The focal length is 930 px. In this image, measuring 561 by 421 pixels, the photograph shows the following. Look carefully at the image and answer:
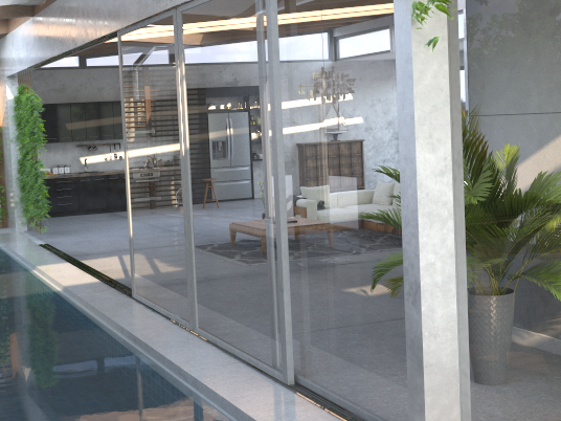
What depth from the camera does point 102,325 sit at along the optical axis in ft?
28.0

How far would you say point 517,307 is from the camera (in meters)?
5.02

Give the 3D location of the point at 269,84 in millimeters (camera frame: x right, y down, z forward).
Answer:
(-73, -826, 6077)

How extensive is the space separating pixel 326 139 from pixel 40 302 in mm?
5221

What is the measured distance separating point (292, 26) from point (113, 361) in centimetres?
303

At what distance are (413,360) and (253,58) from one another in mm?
2478

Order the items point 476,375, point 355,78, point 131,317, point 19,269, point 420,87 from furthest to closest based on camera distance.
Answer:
1. point 19,269
2. point 131,317
3. point 355,78
4. point 476,375
5. point 420,87

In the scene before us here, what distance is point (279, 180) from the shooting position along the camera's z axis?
608 cm

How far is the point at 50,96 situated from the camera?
18.8 meters

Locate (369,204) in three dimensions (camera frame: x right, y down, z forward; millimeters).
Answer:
(493, -33, 5239)

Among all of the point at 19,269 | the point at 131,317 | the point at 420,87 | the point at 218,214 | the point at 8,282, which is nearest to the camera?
the point at 420,87

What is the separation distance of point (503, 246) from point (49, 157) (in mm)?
15167

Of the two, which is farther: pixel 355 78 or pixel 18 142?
pixel 18 142

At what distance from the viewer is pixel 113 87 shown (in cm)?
1934

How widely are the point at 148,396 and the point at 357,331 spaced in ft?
5.42

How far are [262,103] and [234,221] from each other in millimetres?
1027

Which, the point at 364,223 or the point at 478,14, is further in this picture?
the point at 364,223

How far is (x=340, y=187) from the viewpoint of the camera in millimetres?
5526

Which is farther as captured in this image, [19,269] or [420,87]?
[19,269]

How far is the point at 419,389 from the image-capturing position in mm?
4778

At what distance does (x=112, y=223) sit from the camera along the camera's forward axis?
16814 mm

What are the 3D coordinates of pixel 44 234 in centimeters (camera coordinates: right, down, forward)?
(-403, 41, 1559)

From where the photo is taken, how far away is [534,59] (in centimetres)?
495
